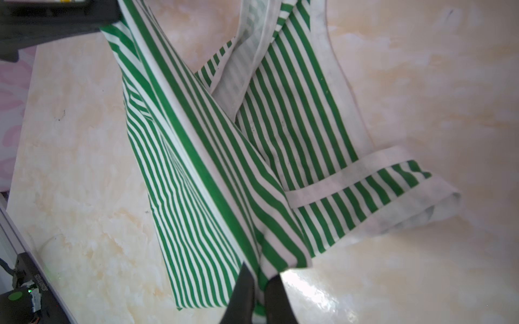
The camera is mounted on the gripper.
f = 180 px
Euclidean distance, fingertips → the striped cloth at (282,170)? (in millimetres) Digits only. 74
